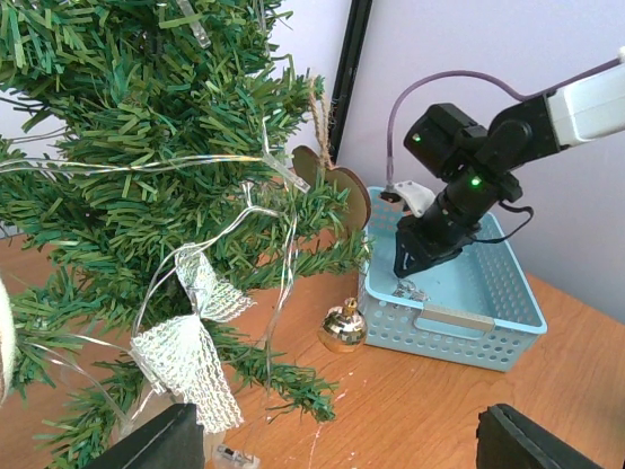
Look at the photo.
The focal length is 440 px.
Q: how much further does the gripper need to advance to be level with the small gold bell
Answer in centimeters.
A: Approximately 21.3 cm
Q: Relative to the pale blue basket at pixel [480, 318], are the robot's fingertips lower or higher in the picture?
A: Lower
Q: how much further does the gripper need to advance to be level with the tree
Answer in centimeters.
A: Approximately 12.0 cm
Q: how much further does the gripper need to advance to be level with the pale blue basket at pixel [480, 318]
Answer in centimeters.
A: Approximately 34.3 cm
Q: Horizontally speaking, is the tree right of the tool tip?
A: No
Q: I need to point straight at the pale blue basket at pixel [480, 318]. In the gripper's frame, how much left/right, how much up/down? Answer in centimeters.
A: 15.2 cm right, then 17.4 cm down
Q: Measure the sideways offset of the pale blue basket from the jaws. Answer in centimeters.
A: 15.2 cm right
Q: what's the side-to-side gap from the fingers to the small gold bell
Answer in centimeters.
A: 0.2 cm right
